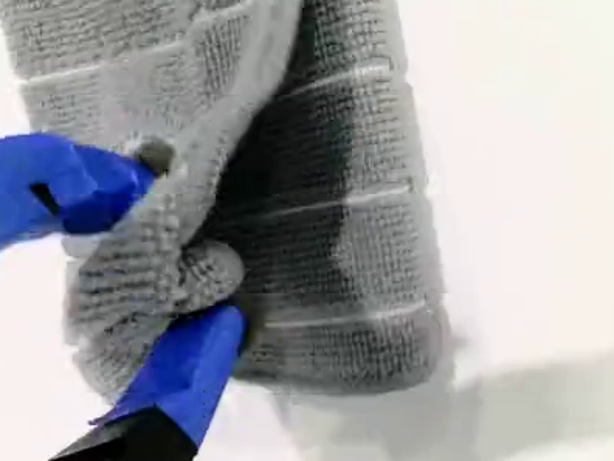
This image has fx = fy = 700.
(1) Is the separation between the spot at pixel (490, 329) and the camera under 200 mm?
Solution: yes
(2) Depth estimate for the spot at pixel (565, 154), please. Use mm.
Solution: The spot at pixel (565, 154) sits about 155 mm away.
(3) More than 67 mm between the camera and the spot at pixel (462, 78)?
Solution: yes
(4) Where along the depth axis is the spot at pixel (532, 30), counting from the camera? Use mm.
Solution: The depth is 152 mm.
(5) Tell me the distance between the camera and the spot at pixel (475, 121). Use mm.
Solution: Maybe 162 mm.
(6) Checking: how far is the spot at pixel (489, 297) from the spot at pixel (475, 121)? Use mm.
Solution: The distance is about 41 mm.
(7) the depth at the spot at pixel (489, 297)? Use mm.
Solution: Somewhere near 165 mm.
